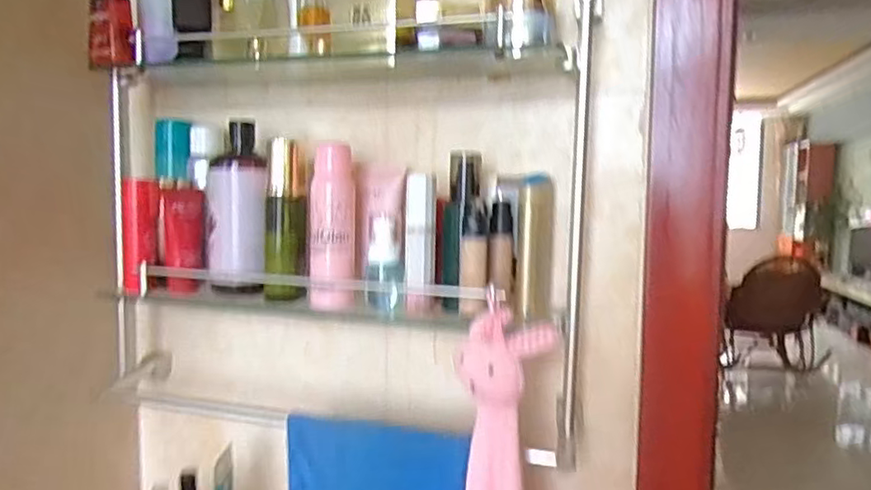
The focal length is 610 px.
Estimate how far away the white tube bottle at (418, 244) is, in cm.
56.4
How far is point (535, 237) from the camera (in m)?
0.563
